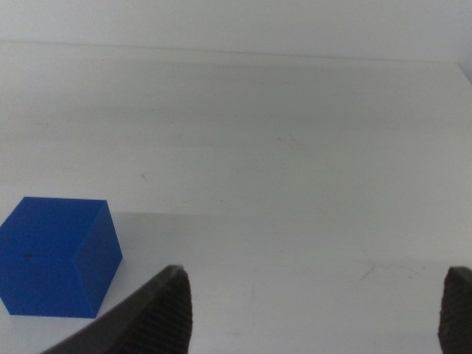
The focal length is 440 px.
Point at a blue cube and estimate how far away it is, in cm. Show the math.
Location: (51, 256)
Edge pixels: (48, 315), (53, 197)
Size in the image = √((53 - 48)² + (315 - 197)²) = 118 px
True size ≈ 7.0 cm
Distance from the camera = focal length × true size / size in the image = 440 × 7.0 / 118 = 26.1 cm
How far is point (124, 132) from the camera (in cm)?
43.9
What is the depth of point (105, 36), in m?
0.610
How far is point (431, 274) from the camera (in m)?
0.307
